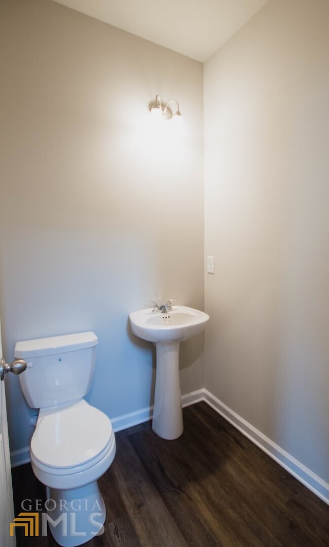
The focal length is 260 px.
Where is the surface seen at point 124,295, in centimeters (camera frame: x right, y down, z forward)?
(-27, 15, 179)

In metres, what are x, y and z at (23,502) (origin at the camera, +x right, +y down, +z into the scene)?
(-0.72, 1.17, 1.34)

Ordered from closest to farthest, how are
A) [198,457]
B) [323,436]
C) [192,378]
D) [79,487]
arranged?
[79,487] → [323,436] → [198,457] → [192,378]

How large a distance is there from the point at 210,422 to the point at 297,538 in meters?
0.81

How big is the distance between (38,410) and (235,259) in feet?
5.00

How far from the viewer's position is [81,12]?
1521 millimetres

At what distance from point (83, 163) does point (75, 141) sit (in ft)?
0.42

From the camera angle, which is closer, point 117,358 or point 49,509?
point 49,509

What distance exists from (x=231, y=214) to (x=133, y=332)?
103 centimetres

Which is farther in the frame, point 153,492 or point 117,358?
point 117,358

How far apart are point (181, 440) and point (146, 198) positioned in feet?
5.40

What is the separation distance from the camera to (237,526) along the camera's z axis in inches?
47.9

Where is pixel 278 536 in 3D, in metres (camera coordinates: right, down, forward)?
(0.51, 1.17, 1.17)

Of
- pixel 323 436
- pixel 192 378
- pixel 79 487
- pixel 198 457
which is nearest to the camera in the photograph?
pixel 79 487

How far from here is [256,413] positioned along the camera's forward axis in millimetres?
1708

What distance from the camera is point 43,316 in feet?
5.06

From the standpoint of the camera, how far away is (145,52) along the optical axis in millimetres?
1740

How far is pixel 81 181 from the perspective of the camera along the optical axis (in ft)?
5.23

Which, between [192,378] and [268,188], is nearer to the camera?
[268,188]

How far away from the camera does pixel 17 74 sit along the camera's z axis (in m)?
1.40

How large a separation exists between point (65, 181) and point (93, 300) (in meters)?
0.74

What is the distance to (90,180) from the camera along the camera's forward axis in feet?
5.30

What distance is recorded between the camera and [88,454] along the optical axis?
110cm
